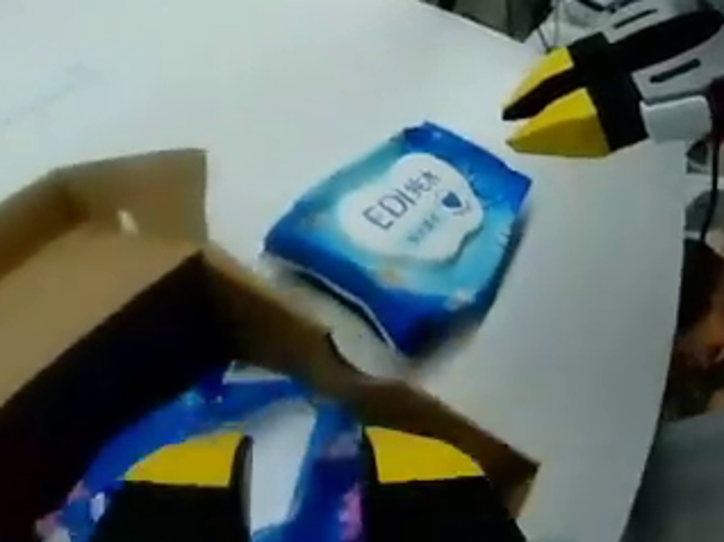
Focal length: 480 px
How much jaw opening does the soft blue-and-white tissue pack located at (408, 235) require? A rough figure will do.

12 cm, roughly.

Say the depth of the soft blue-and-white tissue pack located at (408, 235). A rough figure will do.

Close to 28 cm.

